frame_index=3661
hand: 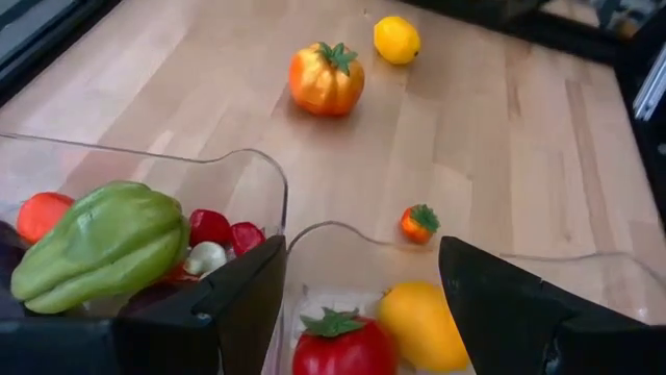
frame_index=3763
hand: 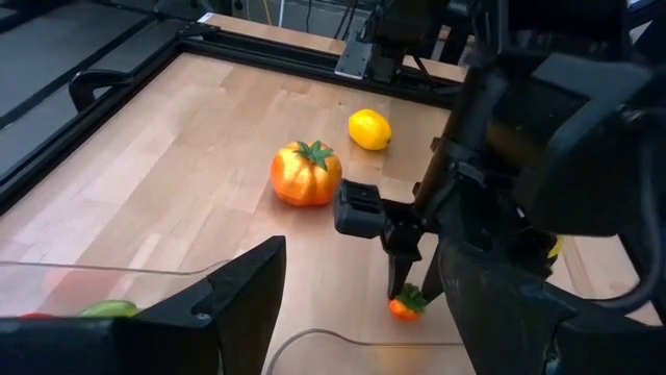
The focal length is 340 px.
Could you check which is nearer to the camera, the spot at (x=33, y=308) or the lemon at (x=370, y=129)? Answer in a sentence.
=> Of the spot at (x=33, y=308) and the lemon at (x=370, y=129), the lower depth value goes to the spot at (x=33, y=308).
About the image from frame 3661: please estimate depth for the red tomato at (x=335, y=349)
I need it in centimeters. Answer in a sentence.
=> Looking through the camera, the red tomato at (x=335, y=349) is about 20.2 cm away.
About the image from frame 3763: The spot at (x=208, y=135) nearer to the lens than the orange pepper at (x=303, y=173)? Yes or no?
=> No
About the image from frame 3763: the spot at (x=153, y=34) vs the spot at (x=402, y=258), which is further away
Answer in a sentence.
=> In terms of distance to the camera, between the spot at (x=153, y=34) and the spot at (x=402, y=258) the larger belongs to the spot at (x=153, y=34).
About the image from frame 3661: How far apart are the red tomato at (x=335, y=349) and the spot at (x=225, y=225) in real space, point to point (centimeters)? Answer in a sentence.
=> A straight line from the red tomato at (x=335, y=349) to the spot at (x=225, y=225) would be 13.3 cm long.
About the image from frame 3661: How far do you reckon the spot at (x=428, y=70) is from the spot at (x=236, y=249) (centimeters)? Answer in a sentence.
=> Going straight from the spot at (x=428, y=70) to the spot at (x=236, y=249) covers 34.2 cm.
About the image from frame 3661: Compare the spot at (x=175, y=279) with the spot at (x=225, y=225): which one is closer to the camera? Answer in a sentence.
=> From the camera's viewpoint, the closer of the spot at (x=175, y=279) and the spot at (x=225, y=225) is the spot at (x=175, y=279).
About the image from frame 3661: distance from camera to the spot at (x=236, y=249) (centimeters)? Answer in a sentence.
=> Relative to the camera, the spot at (x=236, y=249) sits at a depth of 26.6 cm.
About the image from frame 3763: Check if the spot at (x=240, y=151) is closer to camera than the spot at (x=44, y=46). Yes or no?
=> Yes
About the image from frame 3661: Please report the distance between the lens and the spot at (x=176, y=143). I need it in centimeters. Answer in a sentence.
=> From the look of it, the spot at (x=176, y=143) is 33.2 cm from the camera.
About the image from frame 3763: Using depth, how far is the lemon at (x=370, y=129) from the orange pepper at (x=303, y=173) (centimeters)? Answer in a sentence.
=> The actual distance between the lemon at (x=370, y=129) and the orange pepper at (x=303, y=173) is close to 14.0 cm.
